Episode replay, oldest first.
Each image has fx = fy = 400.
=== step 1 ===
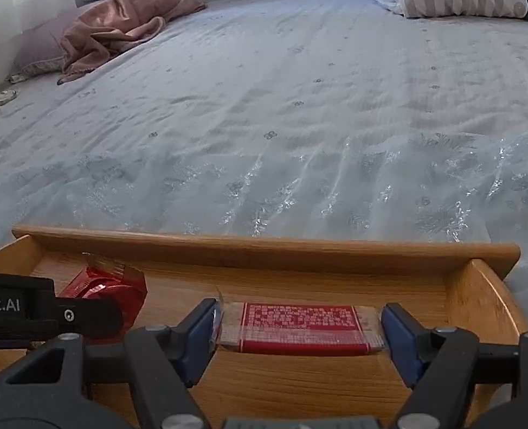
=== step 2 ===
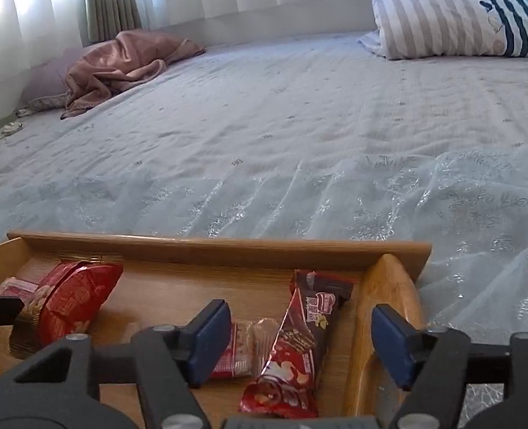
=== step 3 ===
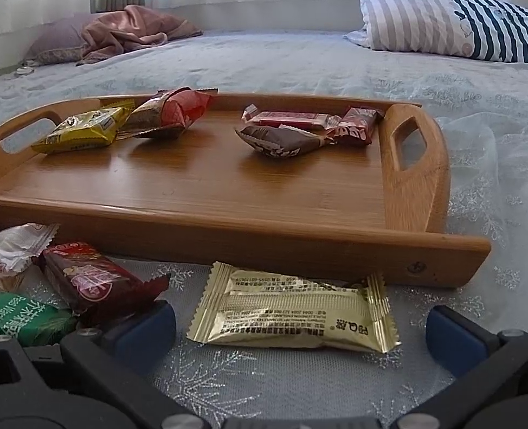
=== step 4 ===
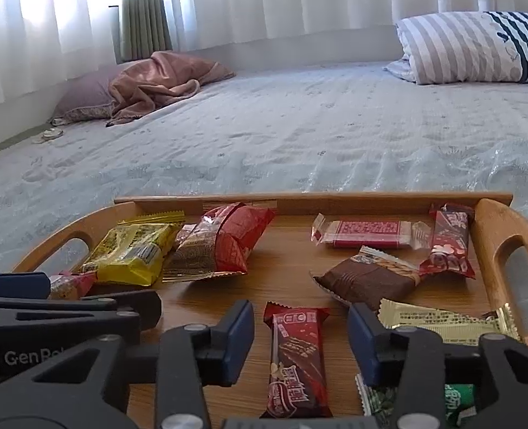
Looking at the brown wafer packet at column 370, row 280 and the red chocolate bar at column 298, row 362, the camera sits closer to the red chocolate bar.
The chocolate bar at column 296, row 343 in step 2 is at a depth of 18.8 centimeters.
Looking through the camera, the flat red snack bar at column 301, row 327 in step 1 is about 13.2 centimeters away.
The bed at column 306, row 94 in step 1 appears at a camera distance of 47.7 centimeters.
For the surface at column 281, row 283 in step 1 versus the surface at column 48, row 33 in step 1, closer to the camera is the surface at column 281, row 283 in step 1.
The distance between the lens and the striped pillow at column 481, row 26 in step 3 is 101.2 centimeters.
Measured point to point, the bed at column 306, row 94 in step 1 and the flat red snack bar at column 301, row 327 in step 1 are 39.4 centimeters apart.
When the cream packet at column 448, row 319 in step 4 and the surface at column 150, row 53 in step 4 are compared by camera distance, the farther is the surface at column 150, row 53 in step 4.
